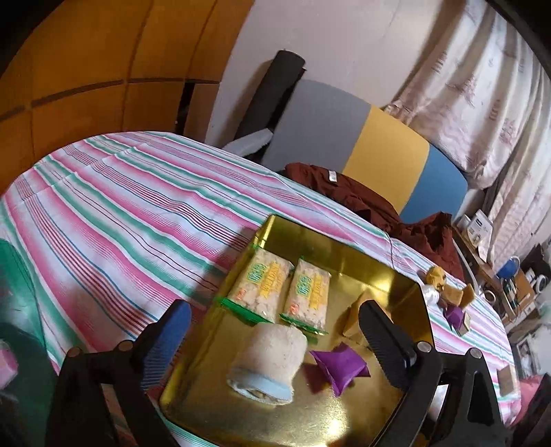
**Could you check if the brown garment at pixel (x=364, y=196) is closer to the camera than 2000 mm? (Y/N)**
Y.

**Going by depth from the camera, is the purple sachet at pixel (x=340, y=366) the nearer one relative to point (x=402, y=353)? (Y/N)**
N.

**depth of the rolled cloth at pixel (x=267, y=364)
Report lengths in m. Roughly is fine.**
It's about 0.14 m away.

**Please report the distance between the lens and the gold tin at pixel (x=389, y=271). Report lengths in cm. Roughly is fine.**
30 cm.

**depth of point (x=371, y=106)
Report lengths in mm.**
Around 806 mm.

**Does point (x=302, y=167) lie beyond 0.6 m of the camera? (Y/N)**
Y.

